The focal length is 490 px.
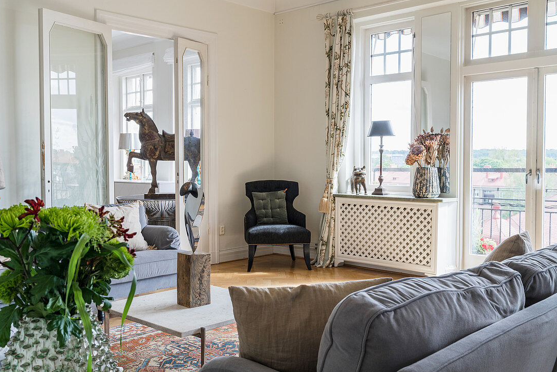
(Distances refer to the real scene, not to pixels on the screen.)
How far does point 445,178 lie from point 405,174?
0.49m

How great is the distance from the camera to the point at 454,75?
4.82 metres

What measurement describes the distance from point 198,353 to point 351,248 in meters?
2.79

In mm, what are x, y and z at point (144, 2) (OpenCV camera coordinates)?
(-1328, -1814, 4852)

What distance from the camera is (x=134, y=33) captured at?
4836 millimetres

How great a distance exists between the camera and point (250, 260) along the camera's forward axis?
204 inches

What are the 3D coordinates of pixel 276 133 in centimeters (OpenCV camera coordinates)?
(-3, -67, 625)

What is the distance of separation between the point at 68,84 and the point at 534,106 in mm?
4129

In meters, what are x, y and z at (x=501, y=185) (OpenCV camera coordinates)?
(2.12, 0.00, 4.66)

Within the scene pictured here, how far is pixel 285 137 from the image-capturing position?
613cm

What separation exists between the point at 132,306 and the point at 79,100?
2.31 metres

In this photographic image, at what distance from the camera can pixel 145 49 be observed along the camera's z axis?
24.8 ft

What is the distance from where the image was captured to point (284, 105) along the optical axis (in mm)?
6129

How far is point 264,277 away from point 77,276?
13.2 feet

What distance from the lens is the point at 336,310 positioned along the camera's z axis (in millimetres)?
1007

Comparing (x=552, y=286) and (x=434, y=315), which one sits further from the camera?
(x=552, y=286)

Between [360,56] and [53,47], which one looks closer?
[53,47]

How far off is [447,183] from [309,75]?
207cm

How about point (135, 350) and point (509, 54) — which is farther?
point (509, 54)

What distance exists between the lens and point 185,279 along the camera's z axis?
2689 millimetres

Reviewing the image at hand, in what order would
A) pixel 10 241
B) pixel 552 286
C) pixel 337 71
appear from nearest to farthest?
pixel 10 241 → pixel 552 286 → pixel 337 71

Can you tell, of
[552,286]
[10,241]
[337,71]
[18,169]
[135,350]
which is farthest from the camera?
[337,71]

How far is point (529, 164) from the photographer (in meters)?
4.49
